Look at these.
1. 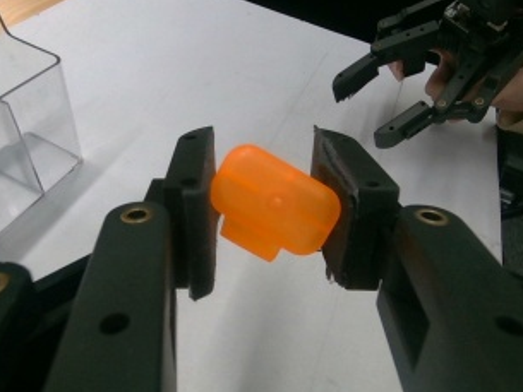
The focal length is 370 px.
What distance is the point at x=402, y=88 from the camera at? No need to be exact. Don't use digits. Forty-three centimetres.
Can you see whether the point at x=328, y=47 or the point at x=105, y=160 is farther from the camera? The point at x=328, y=47.
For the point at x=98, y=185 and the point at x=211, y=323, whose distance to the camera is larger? The point at x=98, y=185.
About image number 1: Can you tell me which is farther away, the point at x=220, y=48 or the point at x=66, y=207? The point at x=220, y=48.
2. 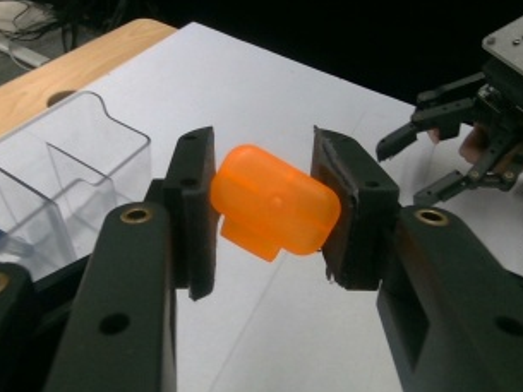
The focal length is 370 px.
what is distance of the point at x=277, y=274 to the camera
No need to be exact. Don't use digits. Thirty centimetres.
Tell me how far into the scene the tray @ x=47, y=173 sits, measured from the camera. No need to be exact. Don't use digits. Twenty-six centimetres.
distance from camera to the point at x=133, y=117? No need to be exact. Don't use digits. Forty-one centimetres.
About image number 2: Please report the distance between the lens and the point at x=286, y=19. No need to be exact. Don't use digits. One hundred twenty centimetres.
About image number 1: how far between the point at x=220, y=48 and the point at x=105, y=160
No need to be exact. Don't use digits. Twenty centimetres.
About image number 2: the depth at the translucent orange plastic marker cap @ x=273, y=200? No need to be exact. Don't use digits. Nine centimetres.
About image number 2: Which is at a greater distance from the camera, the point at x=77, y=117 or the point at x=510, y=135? The point at x=510, y=135.
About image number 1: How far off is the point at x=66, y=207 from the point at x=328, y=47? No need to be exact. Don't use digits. Thirty-six centimetres.
